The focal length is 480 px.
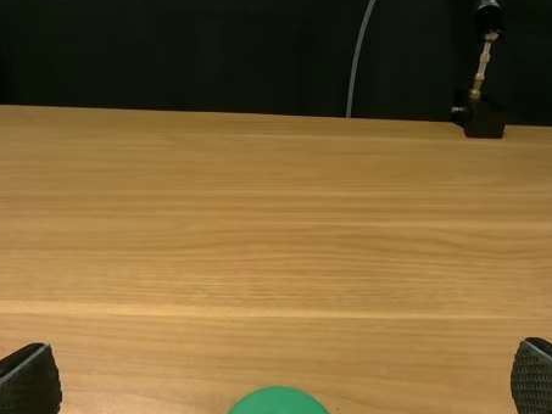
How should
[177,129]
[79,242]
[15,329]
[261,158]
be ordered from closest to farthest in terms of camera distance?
[15,329] → [79,242] → [261,158] → [177,129]

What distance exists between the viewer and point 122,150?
50.1cm

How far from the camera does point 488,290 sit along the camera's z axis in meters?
0.341

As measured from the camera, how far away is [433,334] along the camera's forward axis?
30.3 centimetres

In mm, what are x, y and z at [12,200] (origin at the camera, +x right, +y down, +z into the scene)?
(-227, -6, 408)

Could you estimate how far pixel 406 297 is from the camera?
0.331 m

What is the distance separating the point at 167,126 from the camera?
560 millimetres

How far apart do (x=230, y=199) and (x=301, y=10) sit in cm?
33.7

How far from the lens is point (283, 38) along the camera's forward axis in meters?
0.651

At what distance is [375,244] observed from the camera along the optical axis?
382mm

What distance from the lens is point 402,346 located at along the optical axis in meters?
0.293

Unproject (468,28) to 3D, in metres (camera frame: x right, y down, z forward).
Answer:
(0.263, -0.245, 0.643)

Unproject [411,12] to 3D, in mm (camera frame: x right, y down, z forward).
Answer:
(182, -262, 634)

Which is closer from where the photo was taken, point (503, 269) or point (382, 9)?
point (503, 269)

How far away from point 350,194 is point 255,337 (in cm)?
19.8

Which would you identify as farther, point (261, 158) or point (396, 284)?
point (261, 158)

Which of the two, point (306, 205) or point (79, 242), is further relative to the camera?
point (306, 205)

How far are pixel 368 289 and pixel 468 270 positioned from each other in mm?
83

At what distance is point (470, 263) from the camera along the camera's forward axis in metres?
0.366

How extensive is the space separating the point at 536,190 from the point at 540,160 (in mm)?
82

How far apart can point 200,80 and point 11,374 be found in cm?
64.3

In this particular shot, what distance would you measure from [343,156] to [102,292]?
0.958 ft

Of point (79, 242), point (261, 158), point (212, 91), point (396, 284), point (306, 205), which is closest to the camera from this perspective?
point (396, 284)
